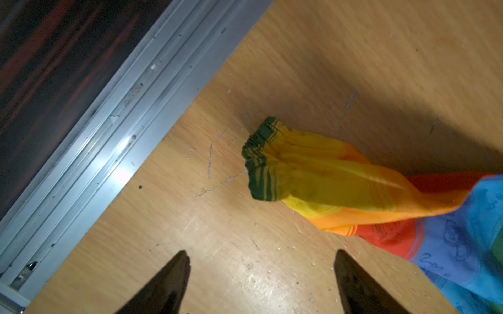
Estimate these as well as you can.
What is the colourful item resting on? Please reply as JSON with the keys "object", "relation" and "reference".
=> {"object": "colourful fabric", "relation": "on", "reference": "wood-toned surface"}
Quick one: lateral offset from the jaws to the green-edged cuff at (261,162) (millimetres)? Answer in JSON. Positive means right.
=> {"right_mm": 5}
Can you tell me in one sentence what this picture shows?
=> A multicoloured piece of fabric with a dark green edge lies on a scuffed wood-toned surface near a metal rail, with two dark gripper tips at the bottom.
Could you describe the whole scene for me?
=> The view looks down at a light brown, wood-toned surface with scratches and dark specks. A rainbow-coloured cloth with yellow, orange, red and blue areas and a dark green edge stretches in from the right, while a silver metal rail borders a dark panel at the upper left. Two blurry dark gripper tips show at the bottom.
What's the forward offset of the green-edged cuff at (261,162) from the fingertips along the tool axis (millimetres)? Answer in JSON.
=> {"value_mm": 50}
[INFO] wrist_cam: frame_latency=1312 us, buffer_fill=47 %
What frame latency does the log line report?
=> 1312 us
